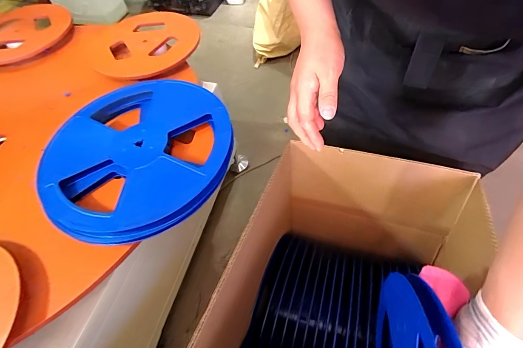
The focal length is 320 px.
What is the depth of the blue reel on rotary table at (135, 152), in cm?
57.6
